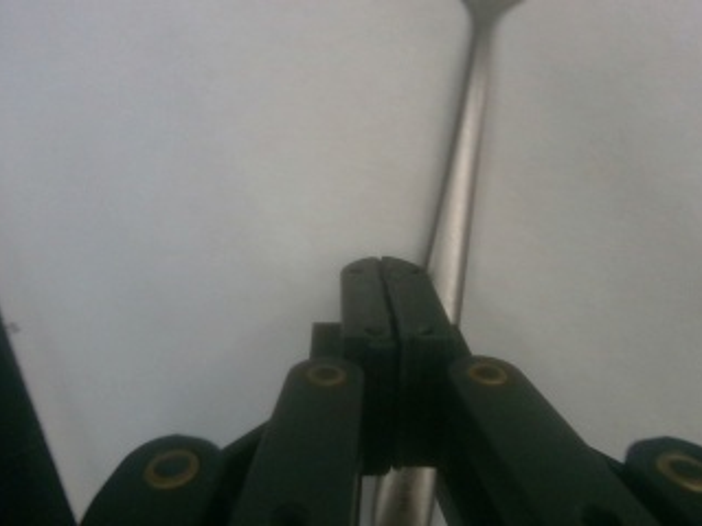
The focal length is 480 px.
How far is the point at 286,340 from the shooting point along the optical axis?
0.11 meters

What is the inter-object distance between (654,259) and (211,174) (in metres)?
0.11

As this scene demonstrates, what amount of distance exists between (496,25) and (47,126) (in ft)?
0.40

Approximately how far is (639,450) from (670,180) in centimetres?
8.4

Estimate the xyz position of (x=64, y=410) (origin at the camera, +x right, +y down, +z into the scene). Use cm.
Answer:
(-7.0, 3.6, 11.3)

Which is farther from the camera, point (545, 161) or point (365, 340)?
point (545, 161)

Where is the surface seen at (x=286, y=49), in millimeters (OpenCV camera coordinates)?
(-17, -57, 125)

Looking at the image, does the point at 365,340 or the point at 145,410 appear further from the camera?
the point at 145,410

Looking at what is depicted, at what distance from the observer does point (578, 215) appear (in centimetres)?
11.6

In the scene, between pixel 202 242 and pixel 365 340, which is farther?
pixel 202 242

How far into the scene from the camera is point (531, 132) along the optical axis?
12.0 cm

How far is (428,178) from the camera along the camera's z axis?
0.390 ft

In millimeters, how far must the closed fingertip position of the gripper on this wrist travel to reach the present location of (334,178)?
30

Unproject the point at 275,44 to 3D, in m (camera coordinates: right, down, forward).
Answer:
(-0.020, -0.058, 0.126)

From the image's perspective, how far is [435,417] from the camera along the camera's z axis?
7.6 centimetres

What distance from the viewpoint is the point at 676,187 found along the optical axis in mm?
116

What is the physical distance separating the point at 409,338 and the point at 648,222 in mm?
77

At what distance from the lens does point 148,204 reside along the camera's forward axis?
0.12m

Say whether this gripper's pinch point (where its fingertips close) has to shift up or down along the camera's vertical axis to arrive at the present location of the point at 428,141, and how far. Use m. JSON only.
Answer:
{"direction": "up", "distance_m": 0.037}

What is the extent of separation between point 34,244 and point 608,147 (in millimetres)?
147

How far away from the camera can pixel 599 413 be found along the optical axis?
109 millimetres

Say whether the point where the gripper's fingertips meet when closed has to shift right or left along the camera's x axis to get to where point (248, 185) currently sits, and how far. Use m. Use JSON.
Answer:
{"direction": "left", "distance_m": 0.031}

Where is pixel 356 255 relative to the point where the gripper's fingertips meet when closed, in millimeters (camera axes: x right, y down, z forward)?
(-4, -8, 4)

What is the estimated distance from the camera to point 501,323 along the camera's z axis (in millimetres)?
113

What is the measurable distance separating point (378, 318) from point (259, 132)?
0.07 metres
